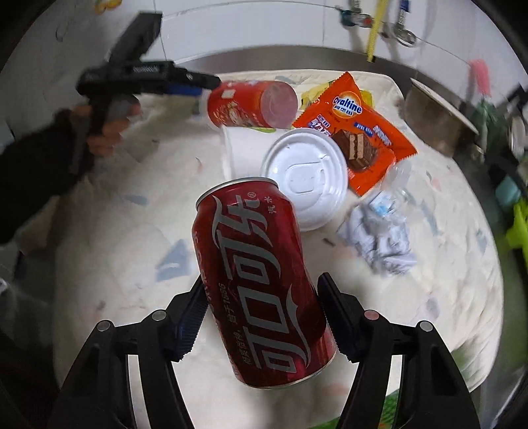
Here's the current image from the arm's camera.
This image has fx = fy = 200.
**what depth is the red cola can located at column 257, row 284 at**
8.2 cm

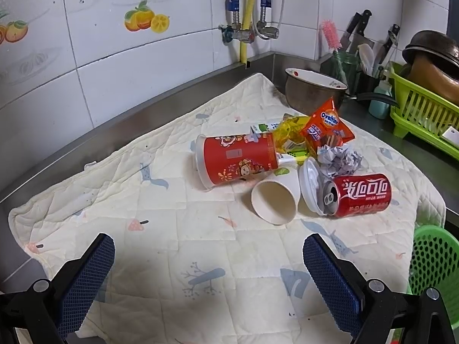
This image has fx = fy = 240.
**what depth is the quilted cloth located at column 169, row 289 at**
26.4 cm

